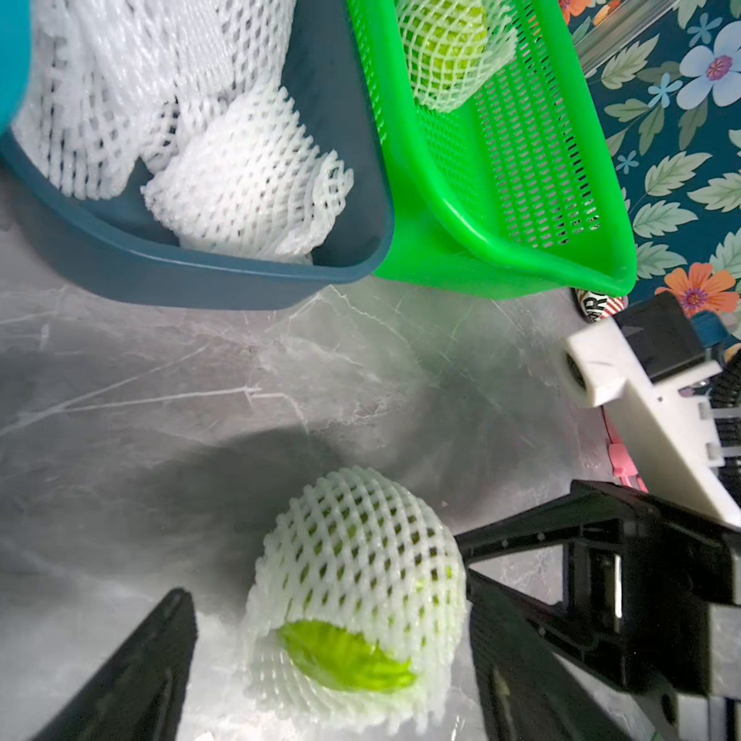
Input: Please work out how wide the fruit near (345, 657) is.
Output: 0.021 m
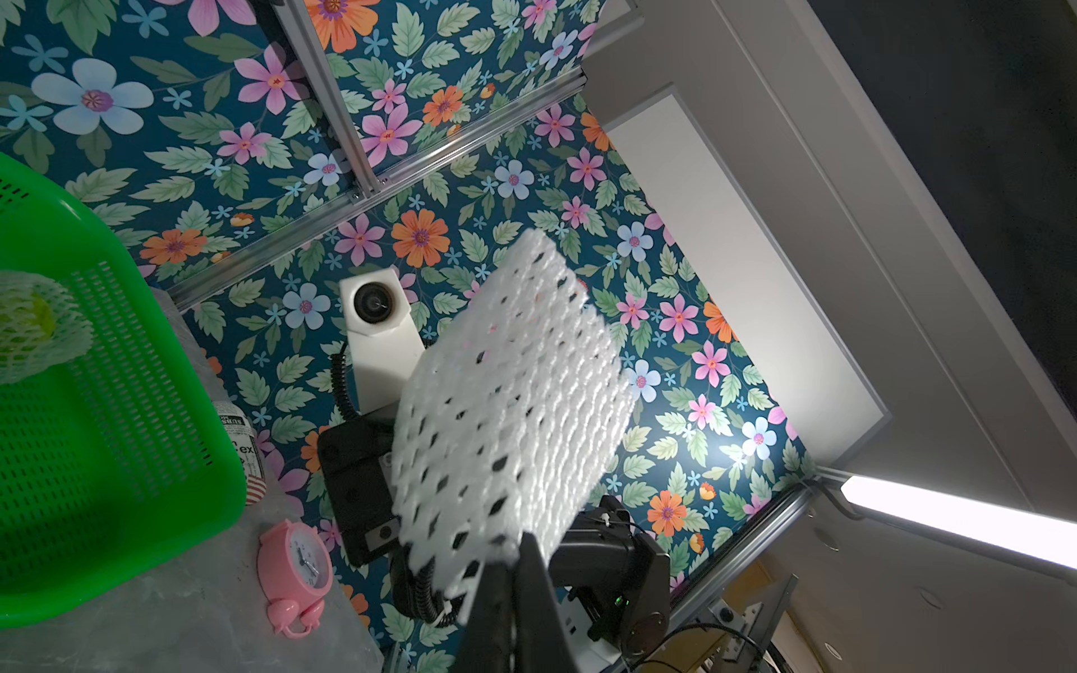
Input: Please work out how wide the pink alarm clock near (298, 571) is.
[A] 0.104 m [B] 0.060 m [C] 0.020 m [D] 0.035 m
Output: [A] 0.104 m
